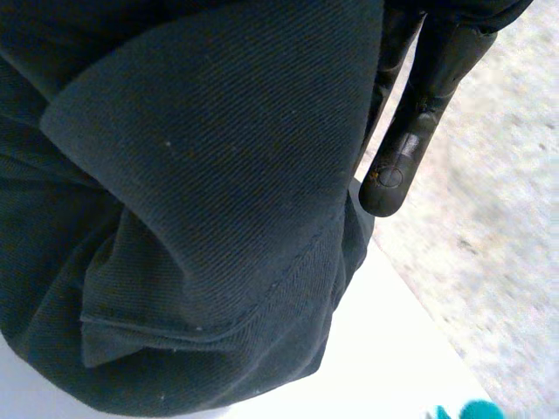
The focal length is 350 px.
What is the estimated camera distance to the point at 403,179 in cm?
11.8

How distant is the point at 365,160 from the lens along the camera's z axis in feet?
1.812

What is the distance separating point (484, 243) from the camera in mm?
494

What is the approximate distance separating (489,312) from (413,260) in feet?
0.413

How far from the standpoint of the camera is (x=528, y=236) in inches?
18.52

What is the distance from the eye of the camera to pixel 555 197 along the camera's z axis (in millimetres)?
455

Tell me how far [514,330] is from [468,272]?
0.098 m

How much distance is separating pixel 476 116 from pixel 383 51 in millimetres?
456

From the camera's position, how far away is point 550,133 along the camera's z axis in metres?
0.452

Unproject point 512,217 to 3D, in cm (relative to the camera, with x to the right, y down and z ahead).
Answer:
(33.0, 1.6, 47.7)

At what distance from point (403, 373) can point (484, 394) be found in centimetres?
27.7

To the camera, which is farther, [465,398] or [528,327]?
[528,327]

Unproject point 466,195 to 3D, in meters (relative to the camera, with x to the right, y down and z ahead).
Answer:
(0.277, -0.017, 0.498)

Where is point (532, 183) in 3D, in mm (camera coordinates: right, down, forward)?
(349, -31, 465)

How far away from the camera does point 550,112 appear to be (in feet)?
1.478

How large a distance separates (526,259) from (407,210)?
17.0 cm

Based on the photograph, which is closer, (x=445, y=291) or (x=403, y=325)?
(x=403, y=325)

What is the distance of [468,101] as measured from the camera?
488 mm

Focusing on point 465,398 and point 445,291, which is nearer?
point 465,398

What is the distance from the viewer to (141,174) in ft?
0.172

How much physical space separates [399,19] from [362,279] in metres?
0.325
